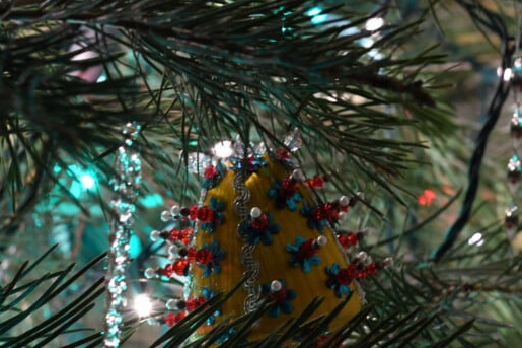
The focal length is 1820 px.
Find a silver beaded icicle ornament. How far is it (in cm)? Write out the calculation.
Pixel: (517, 136)
Opposite edges: (510, 235), (517, 56)
Size in the image = sqrt((517 - 510)^2 + (235 - 56)^2) = 179 px
True size: about 7.9 cm
Distance from the camera = focal length * true size / size in the image = 1820 * 7.9 / 179 = 80.3 cm
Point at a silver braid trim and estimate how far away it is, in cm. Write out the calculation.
Pixel: (245, 248)
Opposite edges: (238, 168), (253, 308)
Size in the image = sqrt((253 - 238)^2 + (308 - 168)^2) = 141 px
True size: about 5.4 cm
Distance from the camera = focal length * true size / size in the image = 1820 * 5.4 / 141 = 69.7 cm
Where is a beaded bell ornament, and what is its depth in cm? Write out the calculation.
Pixel: (264, 246)
Opposite edges: (162, 216), (371, 275)
Size in the image = sqrt((371 - 162)^2 + (275 - 216)^2) = 217 px
True size: about 8.5 cm
Distance from the camera = focal length * true size / size in the image = 1820 * 8.5 / 217 = 71.3 cm
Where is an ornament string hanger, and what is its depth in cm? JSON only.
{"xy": [118, 287], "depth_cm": 65.1}
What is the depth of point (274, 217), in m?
0.71
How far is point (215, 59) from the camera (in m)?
0.60
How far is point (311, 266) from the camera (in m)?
0.70
